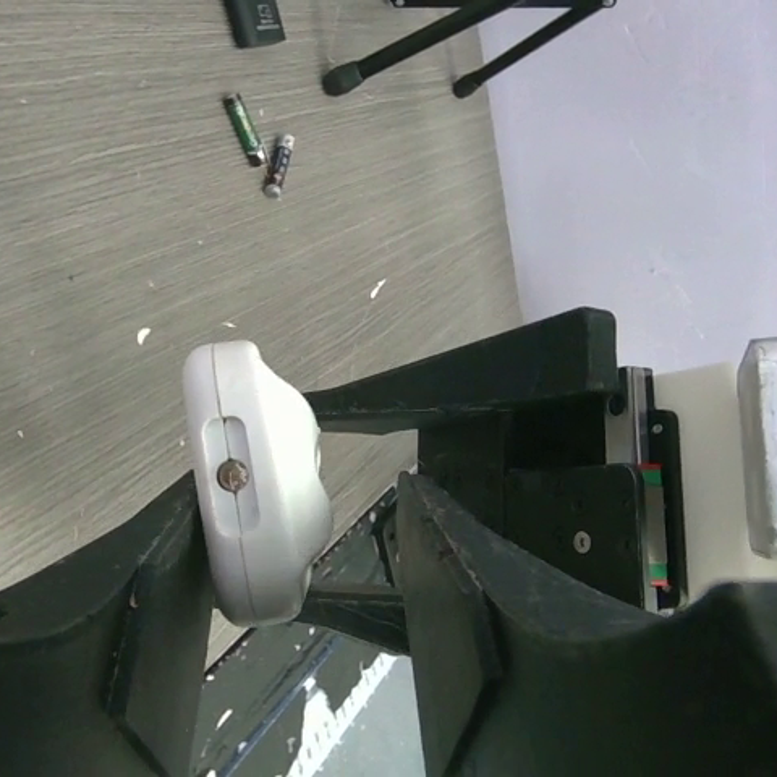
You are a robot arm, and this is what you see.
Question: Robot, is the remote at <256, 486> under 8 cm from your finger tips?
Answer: Yes

